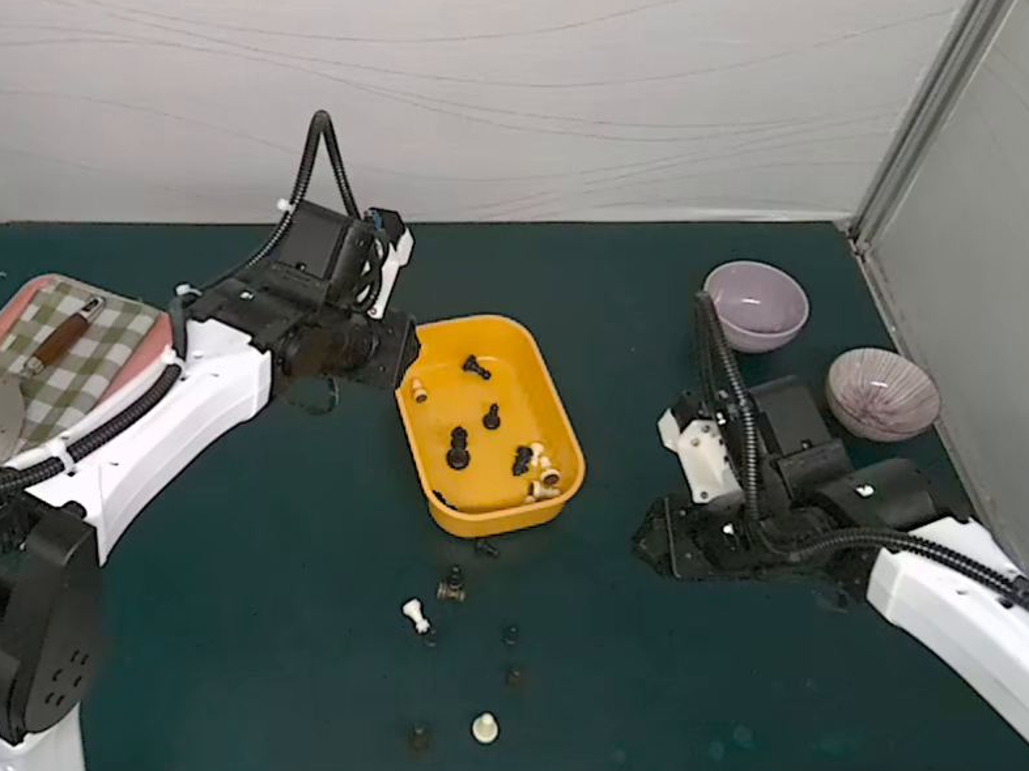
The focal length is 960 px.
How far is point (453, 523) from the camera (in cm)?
93.0
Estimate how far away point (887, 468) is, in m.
0.60
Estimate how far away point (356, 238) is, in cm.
71.1
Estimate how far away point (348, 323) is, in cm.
77.4
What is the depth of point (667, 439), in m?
0.79
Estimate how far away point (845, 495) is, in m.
0.58
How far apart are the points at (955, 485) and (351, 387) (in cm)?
67.4
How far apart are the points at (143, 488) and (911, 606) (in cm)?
44.1
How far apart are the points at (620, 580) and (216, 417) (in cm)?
52.6
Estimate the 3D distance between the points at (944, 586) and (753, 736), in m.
0.39
